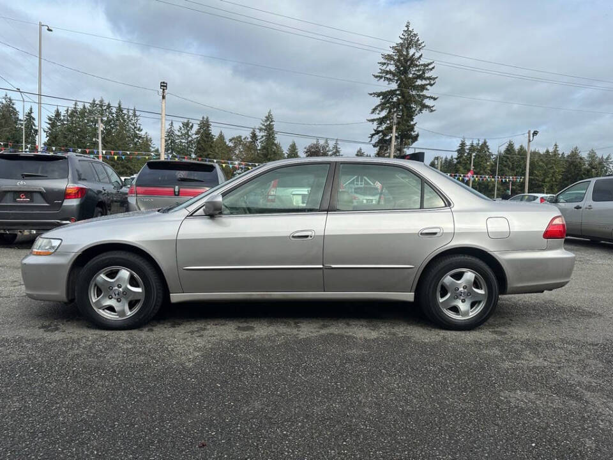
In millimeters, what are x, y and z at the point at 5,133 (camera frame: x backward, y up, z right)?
(-78688, 18725, -58275)

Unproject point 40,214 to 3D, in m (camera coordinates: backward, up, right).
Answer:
(-6.96, 0.26, -4.55)

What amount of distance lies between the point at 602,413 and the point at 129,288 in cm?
345

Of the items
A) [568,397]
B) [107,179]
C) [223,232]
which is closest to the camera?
[568,397]

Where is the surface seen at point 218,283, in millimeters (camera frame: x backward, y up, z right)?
(-3535, -469, -769)

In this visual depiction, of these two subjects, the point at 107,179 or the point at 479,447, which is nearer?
the point at 479,447

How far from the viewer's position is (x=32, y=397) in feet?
7.86

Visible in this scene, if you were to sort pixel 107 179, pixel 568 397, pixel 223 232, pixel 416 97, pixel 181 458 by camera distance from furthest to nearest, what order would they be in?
1. pixel 416 97
2. pixel 107 179
3. pixel 223 232
4. pixel 568 397
5. pixel 181 458

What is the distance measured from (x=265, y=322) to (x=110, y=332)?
1333mm

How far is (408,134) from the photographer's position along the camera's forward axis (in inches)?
1769

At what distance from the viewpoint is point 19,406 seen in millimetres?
2295

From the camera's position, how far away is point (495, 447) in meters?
2.00

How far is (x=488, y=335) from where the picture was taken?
358 cm

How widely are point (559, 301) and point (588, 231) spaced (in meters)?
5.75

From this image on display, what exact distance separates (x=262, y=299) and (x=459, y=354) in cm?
166

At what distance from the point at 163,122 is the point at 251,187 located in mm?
21384

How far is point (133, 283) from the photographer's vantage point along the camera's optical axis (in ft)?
11.5

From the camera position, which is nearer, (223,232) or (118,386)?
(118,386)

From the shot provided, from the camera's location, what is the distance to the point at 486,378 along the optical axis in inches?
108

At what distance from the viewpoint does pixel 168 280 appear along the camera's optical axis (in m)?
3.51

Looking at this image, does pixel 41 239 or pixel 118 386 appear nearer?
pixel 118 386

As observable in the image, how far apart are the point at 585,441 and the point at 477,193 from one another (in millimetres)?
2333

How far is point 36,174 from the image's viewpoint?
23.2 feet
